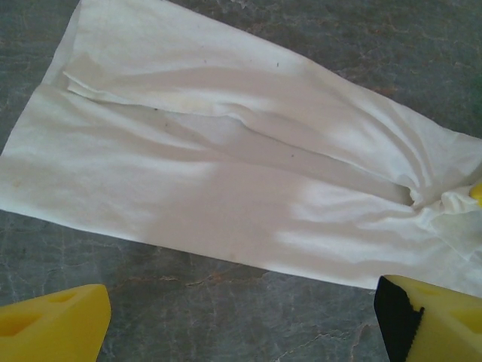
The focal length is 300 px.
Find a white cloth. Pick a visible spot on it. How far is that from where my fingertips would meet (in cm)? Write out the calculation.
Where the fingertips would meet: pixel (241, 291), depth ≈ 9.4 cm
White cloth: pixel (171, 130), depth ≈ 28.3 cm
Ahead = object depth - fingertip depth = 28.3 - 9.4 = 18.9 cm
Right of the fingertips ≈ -6.4 cm
Down from the fingertips ≈ -8.4 cm
Straight-line distance = √(ahead² + right² + down²) = √(18.9² + (-6.4)² + (-8.4)²) = 21.7 cm
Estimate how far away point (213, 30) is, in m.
0.32
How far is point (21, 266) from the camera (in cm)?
22.6
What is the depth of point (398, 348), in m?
0.08
